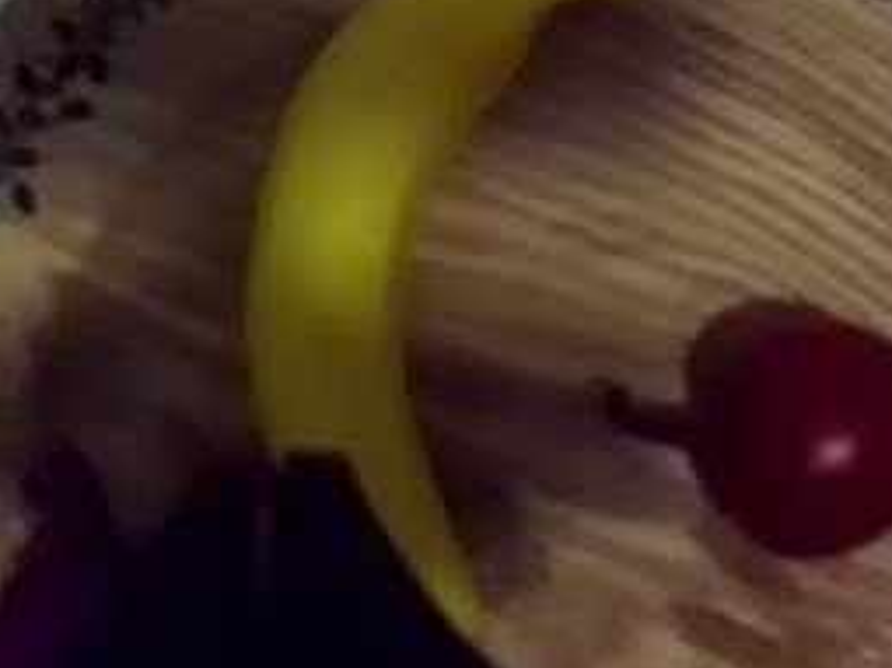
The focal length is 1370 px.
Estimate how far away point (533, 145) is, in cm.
29.1
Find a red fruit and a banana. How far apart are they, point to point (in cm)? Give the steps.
Red fruit: at (802, 431), depth ≈ 24.2 cm
Banana: at (418, 61), depth ≈ 26.7 cm
Difference in the image plane ≈ 10.1 cm
Depth difference = 26.7 − 24.2 = 2.5 cm
Total distance = √(difference in the image plane² + depth difference²) = √(10.1² + 2.5²) = 10.4 cm
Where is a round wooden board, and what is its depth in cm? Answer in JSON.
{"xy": [802, 131], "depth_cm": 28.2}
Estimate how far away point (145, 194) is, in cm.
30.0
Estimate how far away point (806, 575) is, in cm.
27.9
